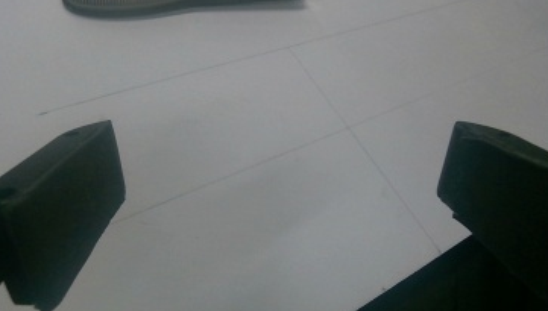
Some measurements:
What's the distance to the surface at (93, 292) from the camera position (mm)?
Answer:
167 mm
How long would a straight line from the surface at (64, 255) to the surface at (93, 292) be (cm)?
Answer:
12 cm
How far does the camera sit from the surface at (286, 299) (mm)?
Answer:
184 mm
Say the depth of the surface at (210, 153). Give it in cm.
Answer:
22 cm
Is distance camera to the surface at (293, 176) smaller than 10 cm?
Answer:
No
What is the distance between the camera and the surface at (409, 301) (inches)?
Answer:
8 in
